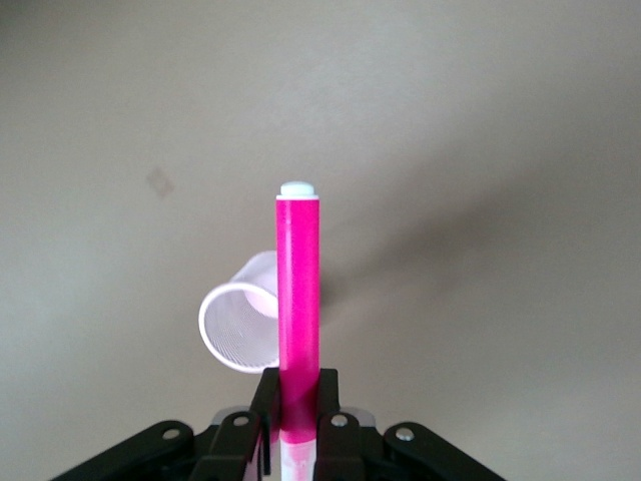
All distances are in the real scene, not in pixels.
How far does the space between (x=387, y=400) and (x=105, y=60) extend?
478 millimetres

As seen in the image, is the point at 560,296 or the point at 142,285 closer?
the point at 560,296

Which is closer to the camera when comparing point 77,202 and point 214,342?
point 214,342

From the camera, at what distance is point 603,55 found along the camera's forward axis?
1.045ft

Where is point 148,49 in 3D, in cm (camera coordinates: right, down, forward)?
(-17.2, -19.2, 37.7)

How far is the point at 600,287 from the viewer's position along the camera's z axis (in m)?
0.38

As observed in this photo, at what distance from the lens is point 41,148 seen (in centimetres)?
43.1

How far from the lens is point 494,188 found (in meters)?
0.36

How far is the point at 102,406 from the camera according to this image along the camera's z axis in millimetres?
538

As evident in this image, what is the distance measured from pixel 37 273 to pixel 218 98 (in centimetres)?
33.1

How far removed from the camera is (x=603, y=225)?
0.36m

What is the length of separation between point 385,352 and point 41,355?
466mm

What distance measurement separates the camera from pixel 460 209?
37.6 cm

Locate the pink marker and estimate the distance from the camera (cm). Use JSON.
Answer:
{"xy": [298, 291], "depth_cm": 13.3}

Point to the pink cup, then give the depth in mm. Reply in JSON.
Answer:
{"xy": [237, 328], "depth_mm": 407}

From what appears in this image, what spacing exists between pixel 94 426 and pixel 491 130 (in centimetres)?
63.7

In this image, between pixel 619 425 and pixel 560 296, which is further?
pixel 619 425

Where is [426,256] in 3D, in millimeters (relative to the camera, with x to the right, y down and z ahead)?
(104, 11, 395)

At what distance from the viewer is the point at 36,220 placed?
1.514ft
